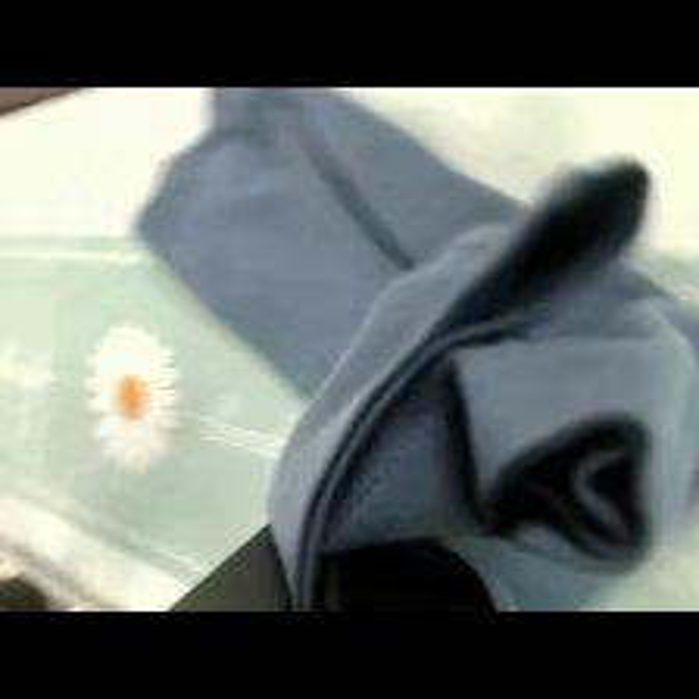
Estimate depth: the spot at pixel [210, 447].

53.4 centimetres

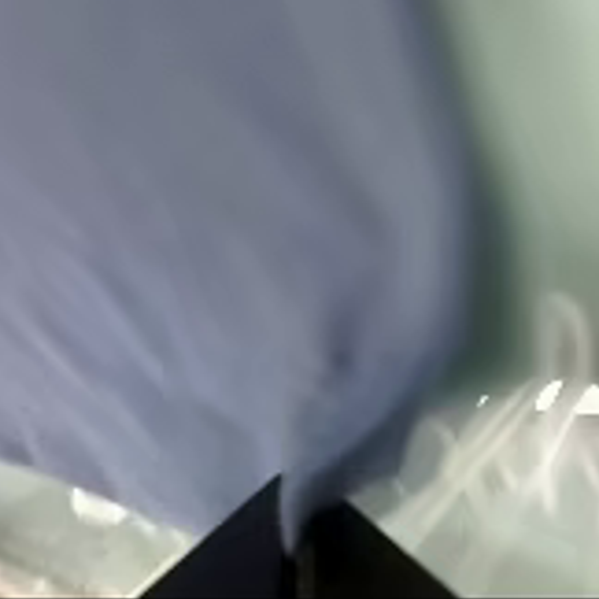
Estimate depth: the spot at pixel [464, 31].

13.0 centimetres

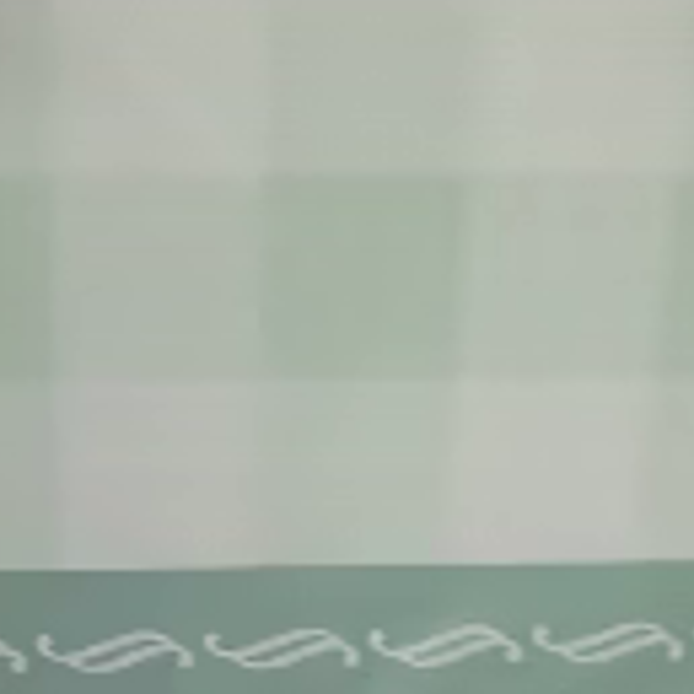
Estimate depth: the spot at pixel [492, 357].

26.9 centimetres

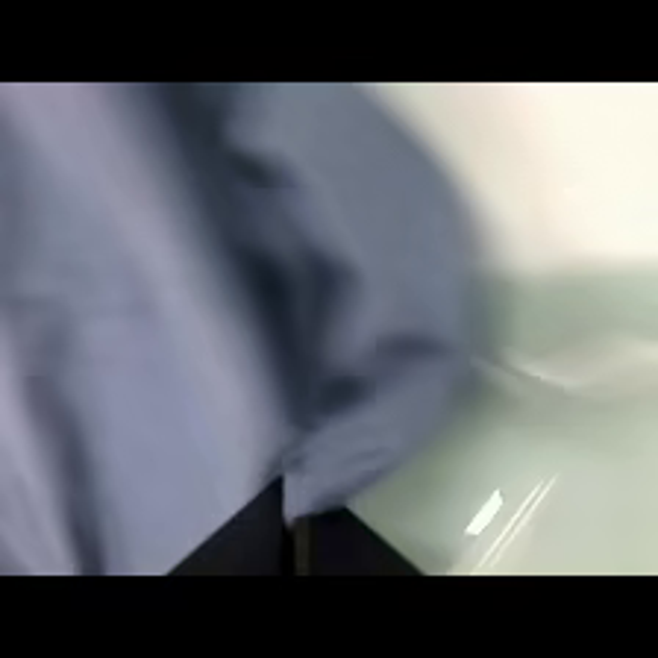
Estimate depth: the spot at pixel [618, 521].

15.4 centimetres

